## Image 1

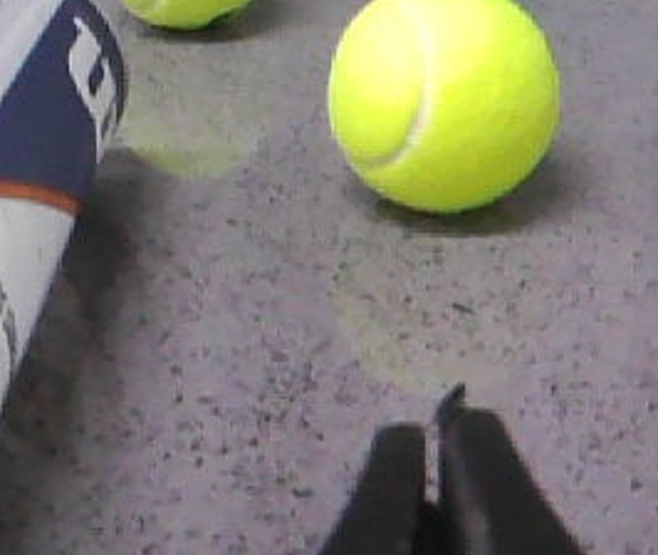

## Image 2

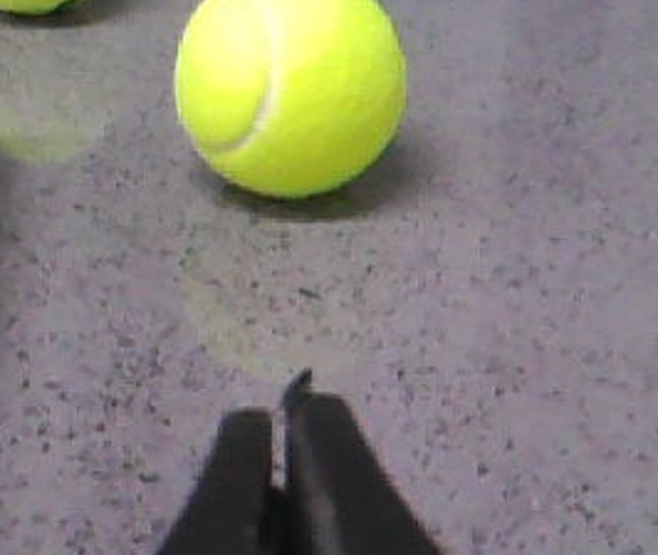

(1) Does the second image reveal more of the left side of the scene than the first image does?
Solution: No
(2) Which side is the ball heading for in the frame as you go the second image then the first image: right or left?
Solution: Right
